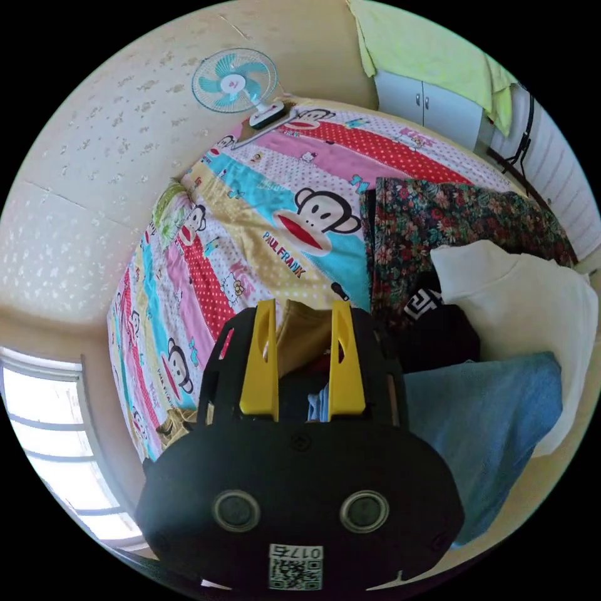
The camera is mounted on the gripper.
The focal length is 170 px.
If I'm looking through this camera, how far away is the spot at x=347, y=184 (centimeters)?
35.0 centimeters

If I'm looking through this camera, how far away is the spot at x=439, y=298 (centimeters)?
20.3 centimeters

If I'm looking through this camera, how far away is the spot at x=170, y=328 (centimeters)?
52.7 centimeters

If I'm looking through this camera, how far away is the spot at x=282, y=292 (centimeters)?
36.1 centimeters

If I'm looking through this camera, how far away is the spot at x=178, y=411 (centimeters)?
44.9 centimeters

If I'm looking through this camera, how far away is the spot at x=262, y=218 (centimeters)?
43.5 centimeters

